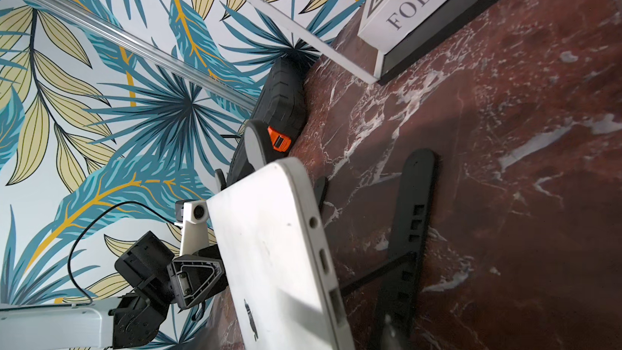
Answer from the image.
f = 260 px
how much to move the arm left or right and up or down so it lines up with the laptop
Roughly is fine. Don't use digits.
fifteen millimetres to the left, thirty-four millimetres up
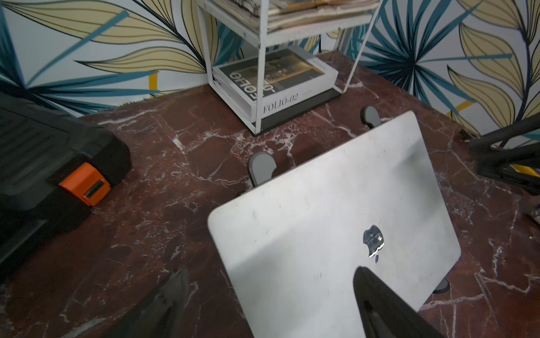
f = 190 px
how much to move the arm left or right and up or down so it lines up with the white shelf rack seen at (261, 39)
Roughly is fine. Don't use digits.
ten millimetres to the left, one hundred nineteen millimetres up
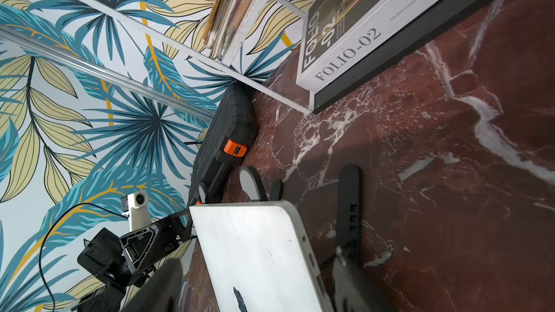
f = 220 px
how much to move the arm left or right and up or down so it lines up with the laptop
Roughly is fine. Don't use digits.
thirteen millimetres to the right, ninety-eight millimetres down
